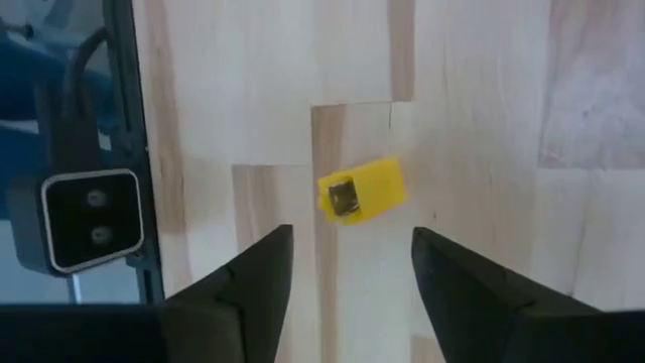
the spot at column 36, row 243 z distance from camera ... 13.9 centimetres.
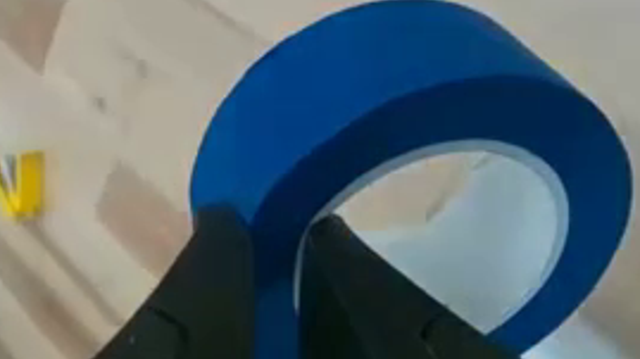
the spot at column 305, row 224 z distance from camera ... 10.6 centimetres.
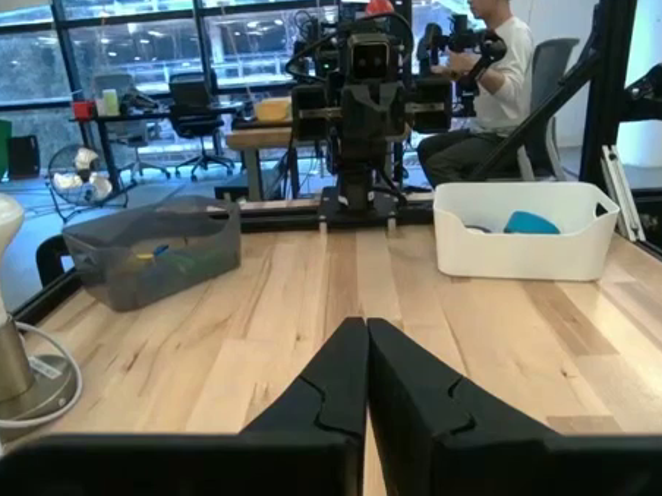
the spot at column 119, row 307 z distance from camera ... 53.2 centimetres.
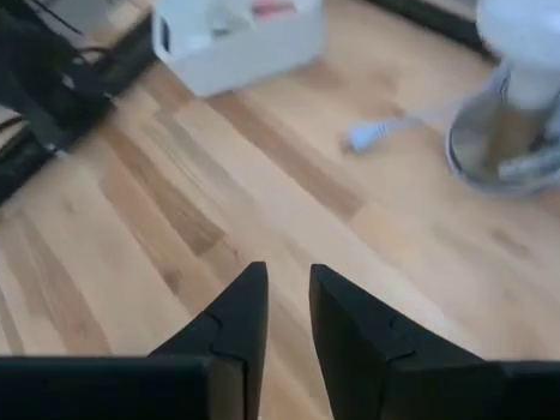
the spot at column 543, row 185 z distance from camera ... 35.1 centimetres.
